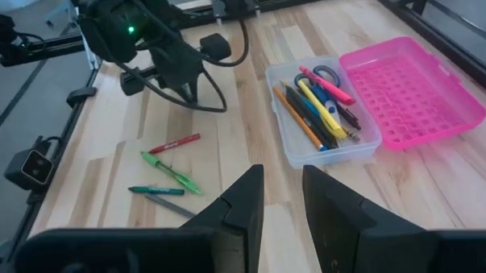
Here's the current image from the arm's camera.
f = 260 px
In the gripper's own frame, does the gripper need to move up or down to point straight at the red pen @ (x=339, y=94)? down
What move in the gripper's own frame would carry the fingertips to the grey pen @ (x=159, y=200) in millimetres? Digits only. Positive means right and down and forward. (-149, 164, 211)
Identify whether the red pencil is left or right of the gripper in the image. left
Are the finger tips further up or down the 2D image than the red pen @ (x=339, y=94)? down
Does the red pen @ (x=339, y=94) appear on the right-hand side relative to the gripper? yep
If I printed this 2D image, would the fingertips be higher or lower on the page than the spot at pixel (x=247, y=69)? lower
